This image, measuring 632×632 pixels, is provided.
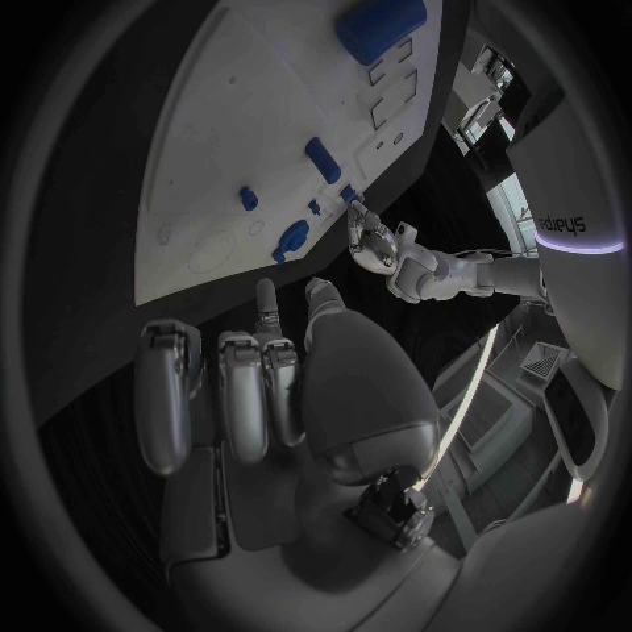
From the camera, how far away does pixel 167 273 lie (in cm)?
14.9

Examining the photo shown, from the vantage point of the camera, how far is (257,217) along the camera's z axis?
0.649 ft

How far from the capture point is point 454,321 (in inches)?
48.73

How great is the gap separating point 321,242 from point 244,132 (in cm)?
40.5

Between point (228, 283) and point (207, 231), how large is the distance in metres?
0.143

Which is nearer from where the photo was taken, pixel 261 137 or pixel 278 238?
pixel 261 137

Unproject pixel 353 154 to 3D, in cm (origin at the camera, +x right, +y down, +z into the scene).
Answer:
(6.0, -18.4, 20.8)

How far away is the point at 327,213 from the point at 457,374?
3.076 metres

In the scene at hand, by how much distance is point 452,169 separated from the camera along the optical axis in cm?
100.8

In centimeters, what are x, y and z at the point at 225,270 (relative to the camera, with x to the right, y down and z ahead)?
(-12.5, -5.3, 23.9)

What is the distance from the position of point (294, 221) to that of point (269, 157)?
154 mm

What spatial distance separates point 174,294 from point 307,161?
0.683 ft

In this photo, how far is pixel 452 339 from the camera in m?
1.288

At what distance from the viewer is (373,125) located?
0.478 feet

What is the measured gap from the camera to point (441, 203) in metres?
1.173

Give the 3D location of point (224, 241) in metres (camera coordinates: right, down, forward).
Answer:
(-0.102, -0.070, 0.187)

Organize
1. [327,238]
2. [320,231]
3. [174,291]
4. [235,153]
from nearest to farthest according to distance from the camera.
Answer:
1. [235,153]
2. [174,291]
3. [320,231]
4. [327,238]

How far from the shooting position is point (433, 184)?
1144mm

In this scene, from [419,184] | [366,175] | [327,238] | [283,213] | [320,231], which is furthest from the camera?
[419,184]

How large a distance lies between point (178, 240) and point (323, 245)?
0.434 meters

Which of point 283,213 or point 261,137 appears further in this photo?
point 283,213

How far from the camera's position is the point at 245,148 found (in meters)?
0.098
